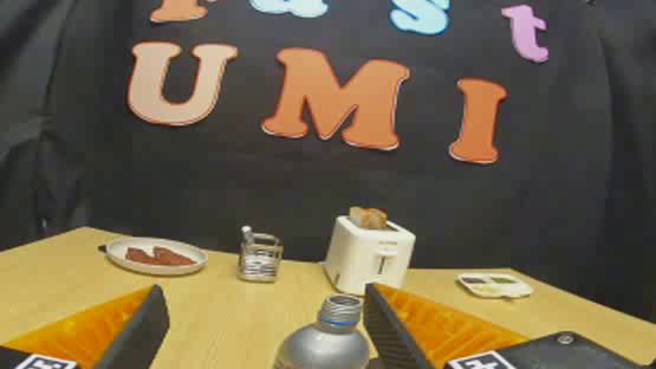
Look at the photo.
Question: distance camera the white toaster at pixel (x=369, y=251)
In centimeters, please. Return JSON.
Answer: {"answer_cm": 65.8}

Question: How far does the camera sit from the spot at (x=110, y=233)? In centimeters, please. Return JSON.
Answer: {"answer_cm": 82.0}

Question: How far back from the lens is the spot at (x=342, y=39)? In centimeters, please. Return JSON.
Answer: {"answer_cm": 85.9}

